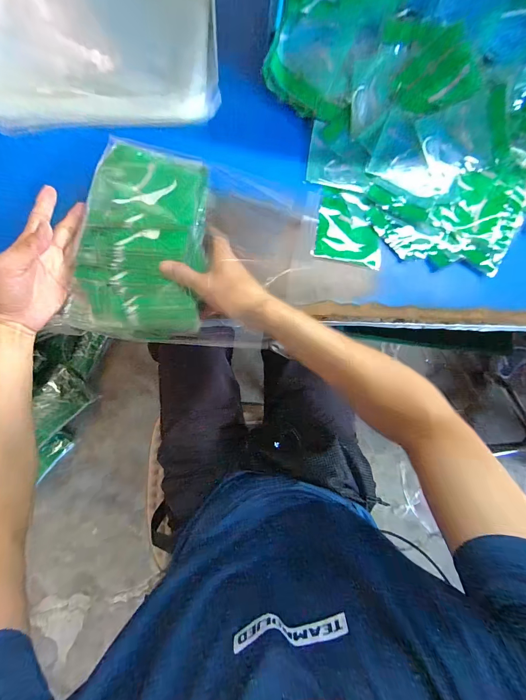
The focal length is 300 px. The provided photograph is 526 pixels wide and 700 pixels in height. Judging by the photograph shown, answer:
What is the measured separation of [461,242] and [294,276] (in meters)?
0.287

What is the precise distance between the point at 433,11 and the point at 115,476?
147.6 cm

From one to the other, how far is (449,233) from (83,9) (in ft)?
2.588

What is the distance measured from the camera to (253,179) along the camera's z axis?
0.458 m

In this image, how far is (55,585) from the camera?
1.033 metres

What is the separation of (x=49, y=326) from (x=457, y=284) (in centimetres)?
62.1

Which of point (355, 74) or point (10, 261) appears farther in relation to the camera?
point (355, 74)

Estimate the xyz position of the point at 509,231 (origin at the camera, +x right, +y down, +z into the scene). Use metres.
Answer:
(0.398, -0.192, 0.481)

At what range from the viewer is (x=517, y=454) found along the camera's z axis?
3.754ft

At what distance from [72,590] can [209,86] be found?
4.949 feet

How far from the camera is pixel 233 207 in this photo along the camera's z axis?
1.471ft

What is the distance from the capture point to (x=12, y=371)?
34.2 centimetres

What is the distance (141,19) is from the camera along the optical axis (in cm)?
60.0

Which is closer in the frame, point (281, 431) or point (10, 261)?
point (10, 261)

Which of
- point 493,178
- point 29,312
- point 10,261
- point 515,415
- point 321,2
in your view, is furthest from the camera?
point 515,415

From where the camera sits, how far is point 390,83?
463 millimetres

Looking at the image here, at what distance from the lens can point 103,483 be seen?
1129mm

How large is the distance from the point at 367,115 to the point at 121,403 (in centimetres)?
119.0

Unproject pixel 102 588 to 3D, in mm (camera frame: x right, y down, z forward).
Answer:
(-584, 869, 1083)

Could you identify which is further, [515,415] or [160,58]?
[515,415]

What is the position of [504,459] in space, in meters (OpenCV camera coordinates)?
(0.972, 0.441, 1.195)

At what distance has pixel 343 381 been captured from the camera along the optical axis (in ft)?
1.157

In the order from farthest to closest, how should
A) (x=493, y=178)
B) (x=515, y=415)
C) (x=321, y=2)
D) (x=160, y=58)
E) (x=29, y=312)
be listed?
(x=515, y=415)
(x=160, y=58)
(x=493, y=178)
(x=321, y=2)
(x=29, y=312)
